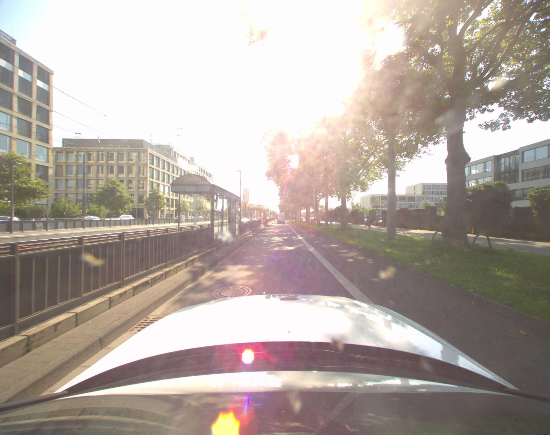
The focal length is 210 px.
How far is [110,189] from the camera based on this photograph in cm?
3571

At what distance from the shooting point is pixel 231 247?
948cm

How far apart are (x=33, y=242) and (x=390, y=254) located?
17719 mm

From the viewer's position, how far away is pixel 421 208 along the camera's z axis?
23004mm

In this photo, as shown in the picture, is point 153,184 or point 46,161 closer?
point 46,161

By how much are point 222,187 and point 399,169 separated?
2386 centimetres

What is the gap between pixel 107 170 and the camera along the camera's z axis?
55155mm

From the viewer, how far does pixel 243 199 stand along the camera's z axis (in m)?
17.9

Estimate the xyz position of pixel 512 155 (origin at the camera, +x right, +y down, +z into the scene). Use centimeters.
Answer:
(5054, -1292, 4458)

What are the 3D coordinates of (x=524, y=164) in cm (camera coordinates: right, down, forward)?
(5026, -1041, 4214)

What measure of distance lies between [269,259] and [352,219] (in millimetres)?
40712

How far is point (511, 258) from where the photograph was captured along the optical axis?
6.20 meters

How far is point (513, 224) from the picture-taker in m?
13.7

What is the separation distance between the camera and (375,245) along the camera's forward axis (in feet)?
31.9

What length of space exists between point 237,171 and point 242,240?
17.9 ft

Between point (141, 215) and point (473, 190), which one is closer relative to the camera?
point (473, 190)

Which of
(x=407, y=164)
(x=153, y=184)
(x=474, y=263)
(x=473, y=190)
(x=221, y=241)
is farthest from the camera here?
(x=153, y=184)

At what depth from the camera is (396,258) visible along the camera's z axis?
654 centimetres

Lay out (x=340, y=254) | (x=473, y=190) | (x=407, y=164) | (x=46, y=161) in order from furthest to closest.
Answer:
(x=46, y=161) > (x=407, y=164) > (x=473, y=190) > (x=340, y=254)

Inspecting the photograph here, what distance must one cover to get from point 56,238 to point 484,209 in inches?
1148

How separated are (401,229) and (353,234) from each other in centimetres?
1135

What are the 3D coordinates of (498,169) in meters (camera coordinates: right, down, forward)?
(50.86, -10.79, 47.75)

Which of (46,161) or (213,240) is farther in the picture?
(46,161)
